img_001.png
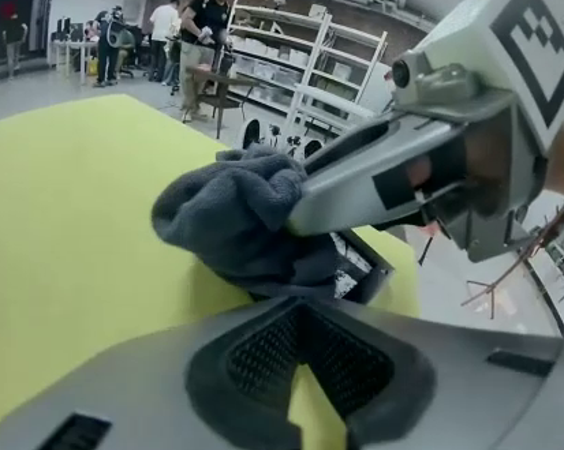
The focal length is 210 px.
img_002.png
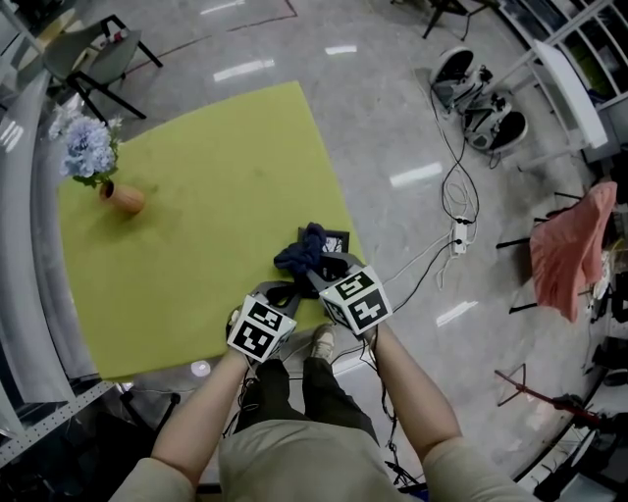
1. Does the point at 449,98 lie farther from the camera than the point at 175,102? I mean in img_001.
No.
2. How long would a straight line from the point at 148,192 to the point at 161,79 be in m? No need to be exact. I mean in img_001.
4.77
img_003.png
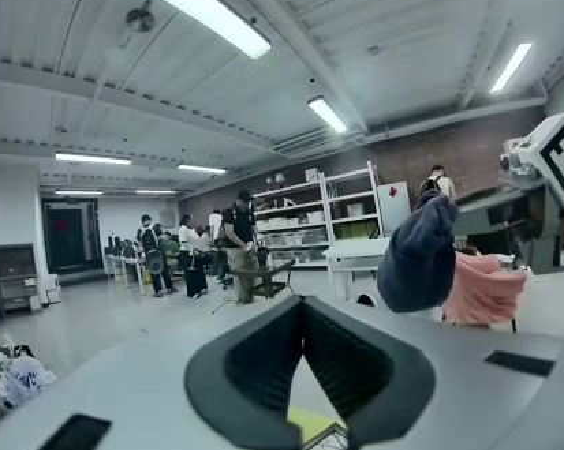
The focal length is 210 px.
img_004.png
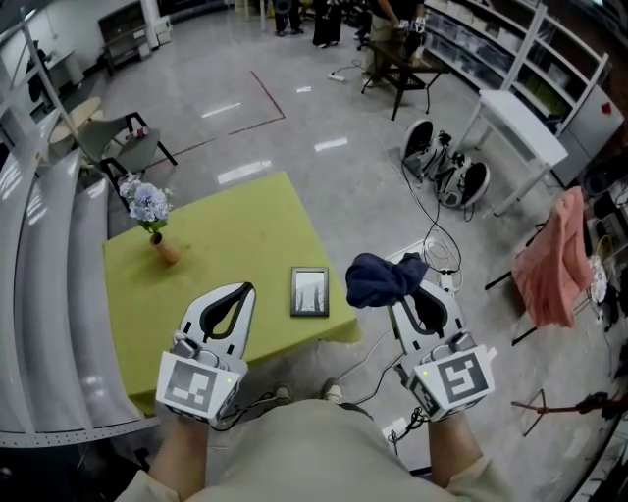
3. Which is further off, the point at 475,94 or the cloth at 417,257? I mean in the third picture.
point at 475,94
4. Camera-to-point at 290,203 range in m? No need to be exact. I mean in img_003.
4.59
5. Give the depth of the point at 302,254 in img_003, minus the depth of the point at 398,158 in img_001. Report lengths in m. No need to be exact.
4.44
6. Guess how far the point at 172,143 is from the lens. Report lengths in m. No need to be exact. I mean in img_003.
3.45
